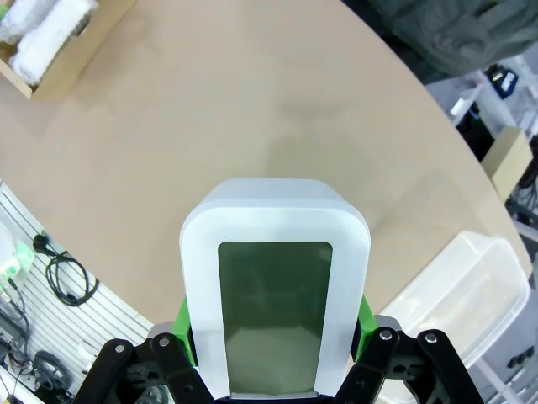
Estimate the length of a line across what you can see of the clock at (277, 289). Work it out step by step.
Actual size ~ 6.3 cm
Edge pixels: (185, 289), (362, 289)
Apparent size = 362 - 185 = 177 px
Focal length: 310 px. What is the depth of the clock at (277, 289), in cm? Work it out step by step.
Depth = focal length * actual size / apparent size = 310 * 6.3 / 177 = 11.0 cm
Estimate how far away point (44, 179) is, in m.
0.420
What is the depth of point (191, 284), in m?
0.103
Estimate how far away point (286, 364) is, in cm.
11.4
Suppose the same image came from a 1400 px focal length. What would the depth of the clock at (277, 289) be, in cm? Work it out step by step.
Depth = focal length * actual size / apparent size = 1400 * 6.3 / 177 = 49.8 cm
